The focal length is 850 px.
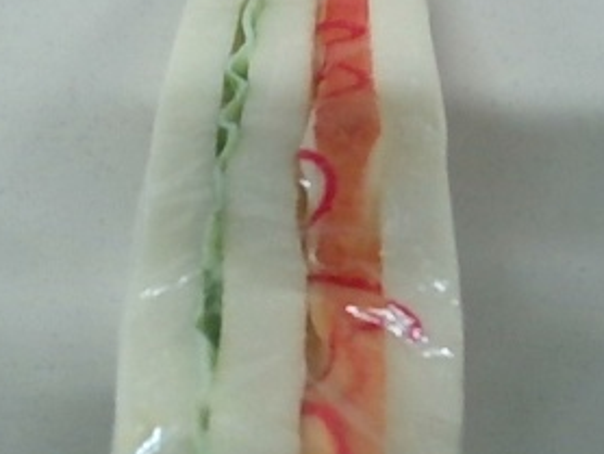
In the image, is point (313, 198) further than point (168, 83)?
No

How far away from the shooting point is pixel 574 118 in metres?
0.197

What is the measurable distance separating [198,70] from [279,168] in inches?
1.16

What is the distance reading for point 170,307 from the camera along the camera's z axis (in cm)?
11.6

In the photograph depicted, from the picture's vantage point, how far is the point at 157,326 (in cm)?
11.5

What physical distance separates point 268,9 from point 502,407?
0.411ft

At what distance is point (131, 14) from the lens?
19.5 cm

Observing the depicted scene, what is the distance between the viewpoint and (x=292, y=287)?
11.4 cm

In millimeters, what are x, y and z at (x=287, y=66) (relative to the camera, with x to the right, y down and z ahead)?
(-2, -27, 140)

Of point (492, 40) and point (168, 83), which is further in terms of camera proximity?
point (492, 40)

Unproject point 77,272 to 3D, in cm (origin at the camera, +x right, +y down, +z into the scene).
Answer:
(-5.6, 1.1, 21.5)

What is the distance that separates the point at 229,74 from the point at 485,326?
0.107m

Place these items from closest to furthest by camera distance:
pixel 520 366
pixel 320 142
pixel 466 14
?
pixel 320 142 → pixel 466 14 → pixel 520 366

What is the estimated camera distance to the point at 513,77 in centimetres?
19.5

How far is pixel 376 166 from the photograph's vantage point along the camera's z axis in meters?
0.125

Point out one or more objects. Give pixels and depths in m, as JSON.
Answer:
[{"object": "sandwich", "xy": [290, 342], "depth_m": 0.110}]

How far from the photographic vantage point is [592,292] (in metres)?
0.210
